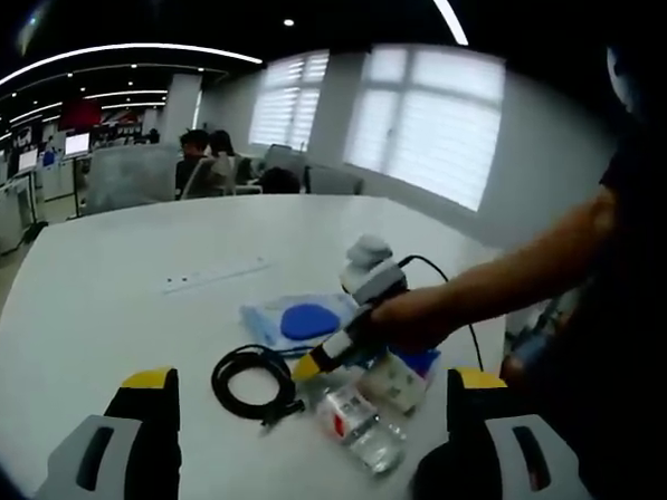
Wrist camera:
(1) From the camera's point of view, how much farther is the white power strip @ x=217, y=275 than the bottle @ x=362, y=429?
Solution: The white power strip @ x=217, y=275 is farther by 231 mm.
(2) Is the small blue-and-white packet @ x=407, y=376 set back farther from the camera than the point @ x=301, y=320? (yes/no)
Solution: No
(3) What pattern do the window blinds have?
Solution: Horizontal stripes
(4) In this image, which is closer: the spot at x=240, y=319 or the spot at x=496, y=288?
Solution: The spot at x=496, y=288 is nearer.
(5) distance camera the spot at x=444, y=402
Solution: Somewhere near 291 mm.
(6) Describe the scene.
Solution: A person's arm reaches over a white table in an office, holding a grey and black device with a yellow tip. A coiled black cable, a clear bottle, packets and a long white strip lie on the table. People are seated in the background near windows with blinds.
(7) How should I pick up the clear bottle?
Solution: Grip it gently around the middle so the thin plastic isn't crushed.
